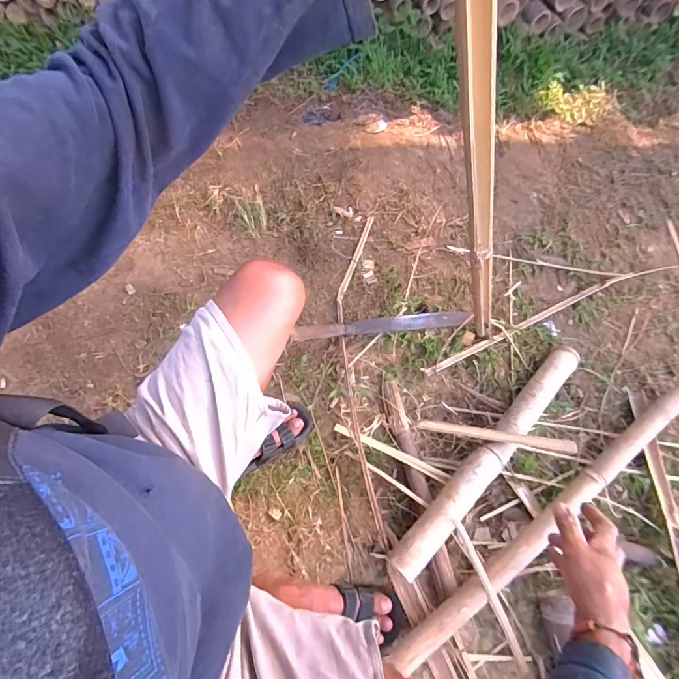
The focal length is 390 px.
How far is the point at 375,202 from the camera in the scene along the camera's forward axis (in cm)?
113.9

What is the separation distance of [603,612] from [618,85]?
1809 mm

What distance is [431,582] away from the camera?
0.747m

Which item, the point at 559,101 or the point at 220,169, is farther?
the point at 559,101

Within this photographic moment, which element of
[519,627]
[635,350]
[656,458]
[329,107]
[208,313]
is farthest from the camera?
[329,107]

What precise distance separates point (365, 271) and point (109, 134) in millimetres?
786

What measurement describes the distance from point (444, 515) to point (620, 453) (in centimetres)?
40.5

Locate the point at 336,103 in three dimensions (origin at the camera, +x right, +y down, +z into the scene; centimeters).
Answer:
(-1.0, -79.6, 131.7)

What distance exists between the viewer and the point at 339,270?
1.023 meters

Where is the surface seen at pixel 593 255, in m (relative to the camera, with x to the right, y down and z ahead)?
(0.719, -0.239, 1.105)

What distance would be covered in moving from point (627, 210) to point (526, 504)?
964 mm

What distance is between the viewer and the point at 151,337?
3.101 feet

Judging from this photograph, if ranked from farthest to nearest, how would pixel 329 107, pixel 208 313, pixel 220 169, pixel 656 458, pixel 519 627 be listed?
pixel 329 107, pixel 220 169, pixel 656 458, pixel 519 627, pixel 208 313

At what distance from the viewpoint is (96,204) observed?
0.280 meters

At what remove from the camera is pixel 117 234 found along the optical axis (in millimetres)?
302

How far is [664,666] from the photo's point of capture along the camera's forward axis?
68.9 centimetres

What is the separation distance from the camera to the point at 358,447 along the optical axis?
0.823m

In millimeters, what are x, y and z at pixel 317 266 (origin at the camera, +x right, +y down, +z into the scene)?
(-60, -193, 1037)

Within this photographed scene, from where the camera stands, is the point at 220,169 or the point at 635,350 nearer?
the point at 635,350

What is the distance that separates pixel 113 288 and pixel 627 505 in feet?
4.195

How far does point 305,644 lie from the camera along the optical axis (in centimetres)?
47.3

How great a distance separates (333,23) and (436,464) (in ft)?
2.510

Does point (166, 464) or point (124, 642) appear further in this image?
point (166, 464)
